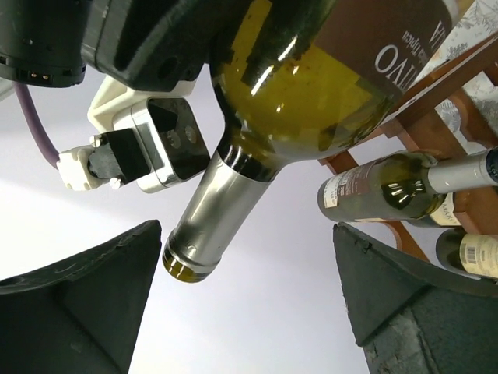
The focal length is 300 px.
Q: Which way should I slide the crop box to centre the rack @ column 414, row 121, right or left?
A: Right
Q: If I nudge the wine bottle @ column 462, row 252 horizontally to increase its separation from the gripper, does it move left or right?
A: Right
